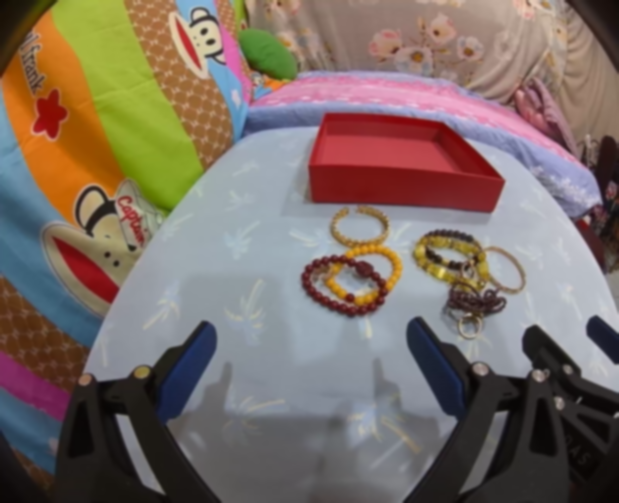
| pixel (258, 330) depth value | 17 centimetres |
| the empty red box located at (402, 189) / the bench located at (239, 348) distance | 23 centimetres |
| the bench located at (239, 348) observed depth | 16 centimetres |
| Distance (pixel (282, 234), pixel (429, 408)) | 21 centimetres |
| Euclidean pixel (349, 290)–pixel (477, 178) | 20 centimetres |
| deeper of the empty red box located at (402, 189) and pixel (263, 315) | The empty red box located at (402, 189) |
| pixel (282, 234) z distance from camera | 25 centimetres |
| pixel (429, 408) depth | 12 centimetres |
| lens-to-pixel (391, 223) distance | 24 centimetres |
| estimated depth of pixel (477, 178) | 22 centimetres |
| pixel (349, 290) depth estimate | 19 centimetres |
